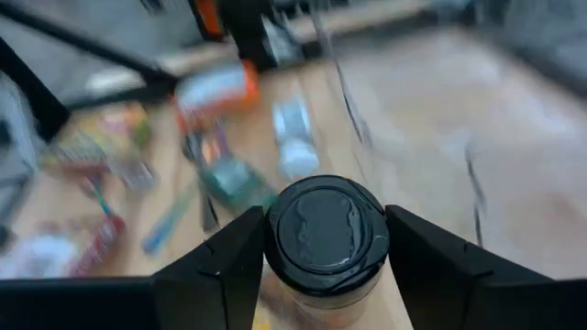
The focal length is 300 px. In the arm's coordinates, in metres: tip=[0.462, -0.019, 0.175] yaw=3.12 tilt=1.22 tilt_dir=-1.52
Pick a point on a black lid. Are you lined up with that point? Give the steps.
Black lid: at (326, 230)
Going straight down, the gripper lands at: (323, 217)
Offset right in the picture: about 0.000 m
Offset up in the picture: about -0.009 m
Picture right, in the arm's axes = (cos(yaw), sin(yaw)) = (cos(3.12), sin(3.12)) = (-1.000, 0.022)
Picture up, in the arm's axes = (-sin(yaw), cos(yaw)) = (-0.022, -1.000)
Move = offset right * picture right + offset up * picture up = 0.000 * (-1.000, 0.022) + (-0.009) * (-0.022, -1.000) = (0.000, 0.009) m
New position = tip + move = (0.462, -0.019) + (0.000, 0.009) = (0.462, -0.010) m
Length of the move = sqrt(0.000^2 + 0.009^2) = 0.009 m
Lined up (within 0.02 m)? 0.009 < 0.02, so yes
